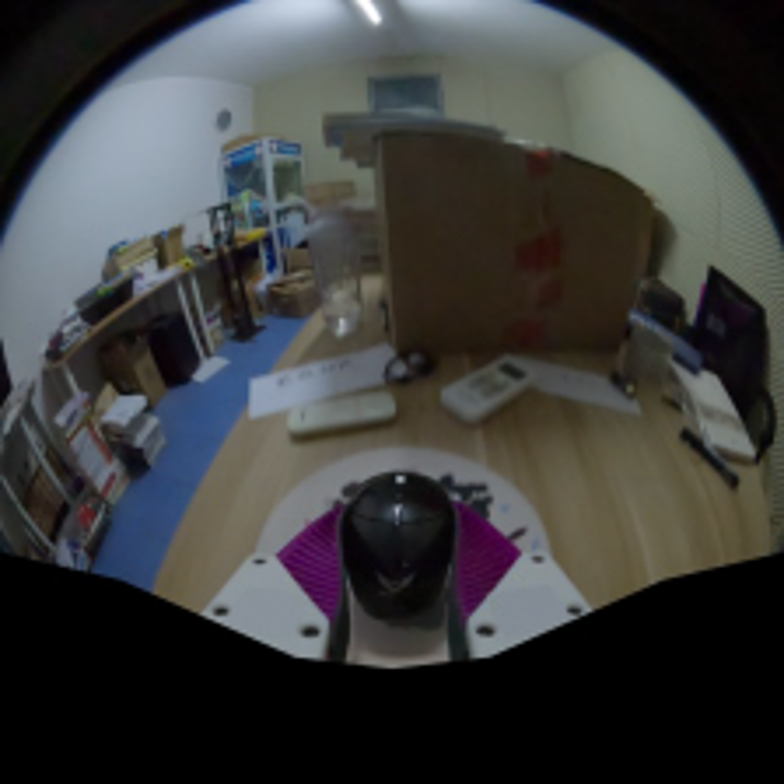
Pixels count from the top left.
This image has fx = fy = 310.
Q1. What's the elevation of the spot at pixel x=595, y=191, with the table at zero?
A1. 267 mm

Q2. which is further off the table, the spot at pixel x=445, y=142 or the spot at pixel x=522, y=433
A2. The spot at pixel x=445, y=142

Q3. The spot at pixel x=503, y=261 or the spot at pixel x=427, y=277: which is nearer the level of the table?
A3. The spot at pixel x=427, y=277

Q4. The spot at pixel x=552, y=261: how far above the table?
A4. 148 mm

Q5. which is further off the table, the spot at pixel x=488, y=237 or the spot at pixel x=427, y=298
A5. The spot at pixel x=488, y=237

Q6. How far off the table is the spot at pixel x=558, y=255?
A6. 158 mm

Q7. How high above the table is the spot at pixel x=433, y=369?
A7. 0 mm

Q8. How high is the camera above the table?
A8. 223 mm

